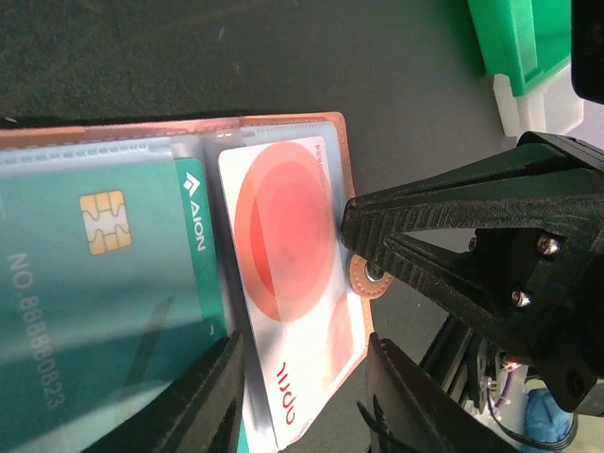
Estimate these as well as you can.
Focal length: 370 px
### What distance separates the green chip card at <105, 284> from the camera in centimeters? Round it. Answer in a sentence.
The picture puts the green chip card at <105, 284> at a depth of 7 centimetres.

### Which one is closer to the lens, the spot at <418, 330> or the red disc at <282, 245>, in this image? Answer in a sentence.
Between the spot at <418, 330> and the red disc at <282, 245>, the one more in the foreground is the red disc at <282, 245>.

### I'd like the distance from the camera to the spot at <223, 272>. (Unit: centimeters) Round it. Answer in a sentence.
The camera sees the spot at <223, 272> at a depth of 10 centimetres.

### For the spot at <457, 76> and the spot at <503, 204>, whose distance to the camera is larger? Answer in a sentence.
Depth comparison of the spot at <457, 76> and the spot at <503, 204>: the farther is the spot at <457, 76>.

### Please report the distance between the lens and the spot at <554, 276>. (Unit: centimeters) Round it. Answer in a sentence.
From where the picture was taken, the spot at <554, 276> is about 11 centimetres away.

### From where this photo was taken, how far away is the spot at <415, 95> in centimeters? Round it. Answer in a sentence.
As far as I can tell, the spot at <415, 95> is 22 centimetres from the camera.

### Looking at this photo, what's the depth of the spot at <283, 80> in centimeters? Round it. Answer in a sentence.
The spot at <283, 80> appears at a camera distance of 12 centimetres.

### What's the distance between the green chip card at <105, 284> and the red disc at <282, 245> in centimeters? Round it. Answer in a sentence.
The distance separating the green chip card at <105, 284> and the red disc at <282, 245> is roughly 5 centimetres.

